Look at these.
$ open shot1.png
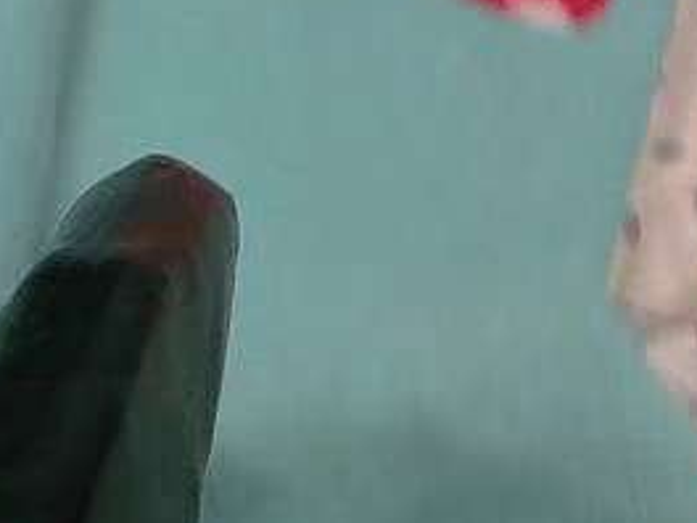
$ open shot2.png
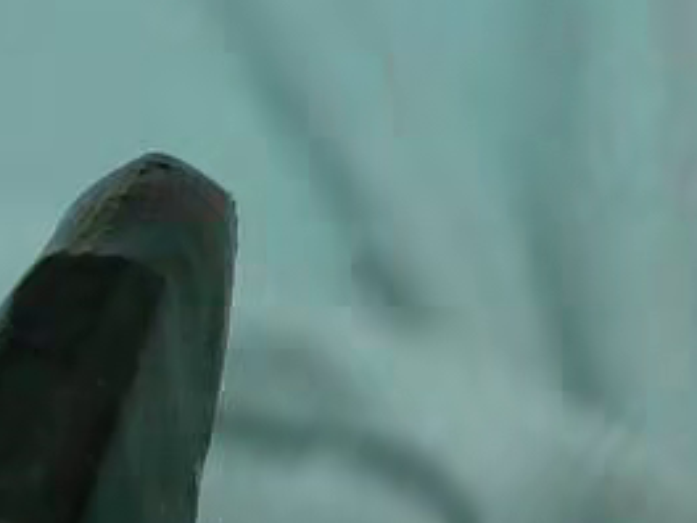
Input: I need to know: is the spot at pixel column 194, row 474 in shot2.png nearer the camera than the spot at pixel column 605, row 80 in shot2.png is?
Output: Yes
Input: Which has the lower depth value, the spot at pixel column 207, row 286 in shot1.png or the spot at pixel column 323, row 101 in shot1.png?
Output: spot at pixel column 207, row 286 in shot1.png
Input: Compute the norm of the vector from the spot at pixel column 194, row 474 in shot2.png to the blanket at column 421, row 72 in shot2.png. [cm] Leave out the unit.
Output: 14.4
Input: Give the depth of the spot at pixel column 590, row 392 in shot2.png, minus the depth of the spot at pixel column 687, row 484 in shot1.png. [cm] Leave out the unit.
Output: -2.8
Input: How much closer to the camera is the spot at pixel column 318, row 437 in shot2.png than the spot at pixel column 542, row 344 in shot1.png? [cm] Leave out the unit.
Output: 3.4
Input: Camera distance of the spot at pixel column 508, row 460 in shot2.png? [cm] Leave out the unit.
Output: 17.3
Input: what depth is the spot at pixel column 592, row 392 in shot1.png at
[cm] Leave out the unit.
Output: 20.8
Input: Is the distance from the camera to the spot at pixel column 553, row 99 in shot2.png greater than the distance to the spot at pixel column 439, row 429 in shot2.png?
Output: Yes
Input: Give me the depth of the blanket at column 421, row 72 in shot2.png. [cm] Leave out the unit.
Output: 21.7
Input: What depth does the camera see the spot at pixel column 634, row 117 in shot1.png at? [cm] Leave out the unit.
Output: 24.2
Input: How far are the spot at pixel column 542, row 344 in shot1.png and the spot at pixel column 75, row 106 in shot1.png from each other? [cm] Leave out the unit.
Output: 9.7
